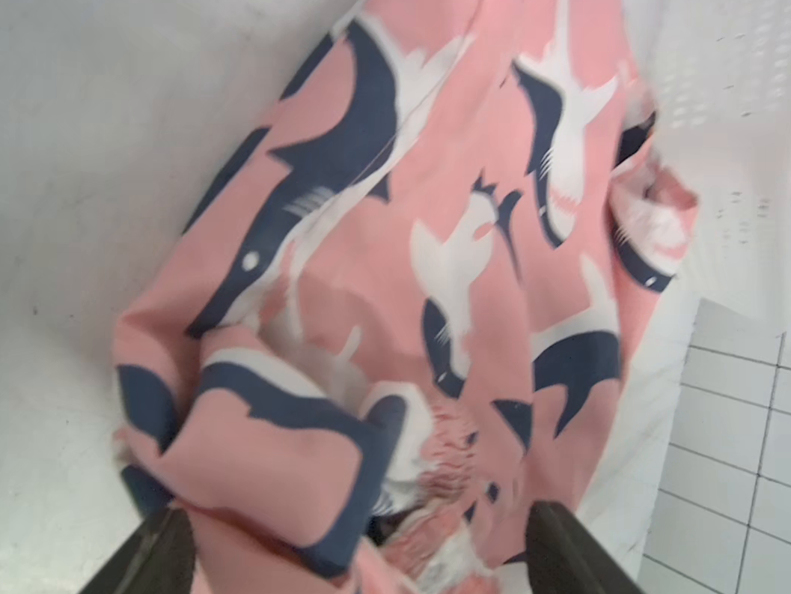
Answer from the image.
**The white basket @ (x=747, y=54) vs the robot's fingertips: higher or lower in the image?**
Higher

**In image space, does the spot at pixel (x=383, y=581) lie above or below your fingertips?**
Below

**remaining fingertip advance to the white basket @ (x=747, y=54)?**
28.8 cm

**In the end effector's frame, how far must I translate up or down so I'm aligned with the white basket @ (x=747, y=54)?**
3.8 cm up

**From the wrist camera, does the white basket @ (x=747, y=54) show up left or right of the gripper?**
Right

